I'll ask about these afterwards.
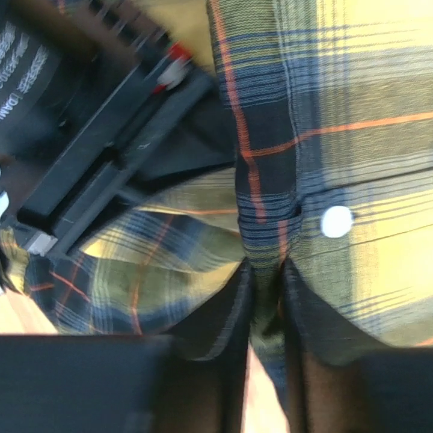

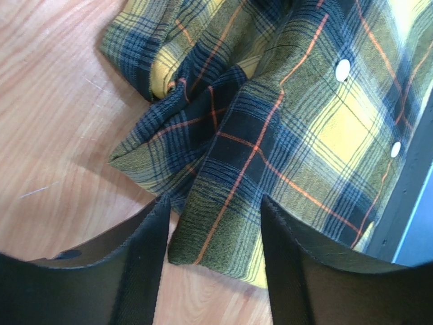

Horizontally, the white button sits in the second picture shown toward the right.
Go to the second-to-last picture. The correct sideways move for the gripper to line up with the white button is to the right.
